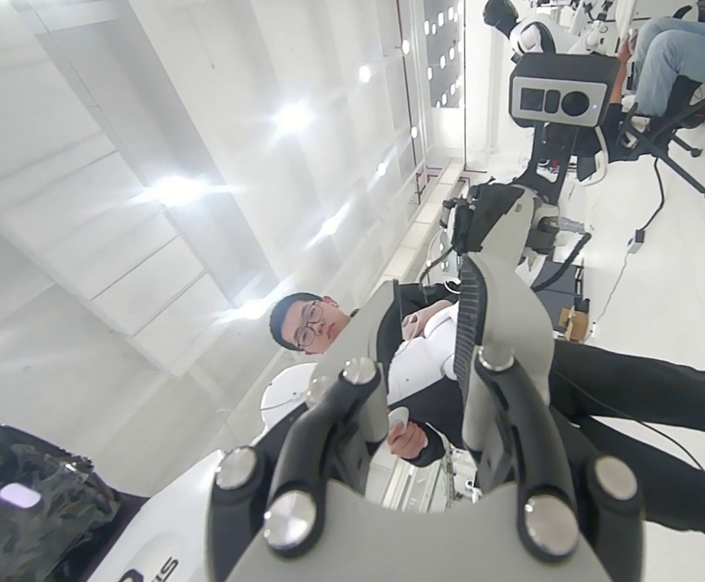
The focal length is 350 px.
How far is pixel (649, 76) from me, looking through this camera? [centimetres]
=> 137.7 centimetres
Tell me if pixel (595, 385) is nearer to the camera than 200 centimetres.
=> yes
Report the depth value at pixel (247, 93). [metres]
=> 3.612 metres
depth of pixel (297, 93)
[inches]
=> 157.5 inches
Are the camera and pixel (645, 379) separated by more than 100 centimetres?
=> no
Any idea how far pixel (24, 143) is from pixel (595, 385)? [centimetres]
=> 362.8 centimetres
